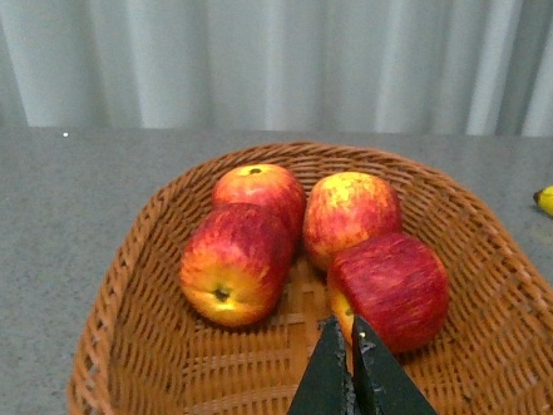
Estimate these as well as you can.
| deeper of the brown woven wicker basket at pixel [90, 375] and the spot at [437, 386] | spot at [437, 386] |
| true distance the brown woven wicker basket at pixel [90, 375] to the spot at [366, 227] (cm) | 18 |
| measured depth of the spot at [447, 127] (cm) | 67 |
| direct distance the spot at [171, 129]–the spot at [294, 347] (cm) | 42 |
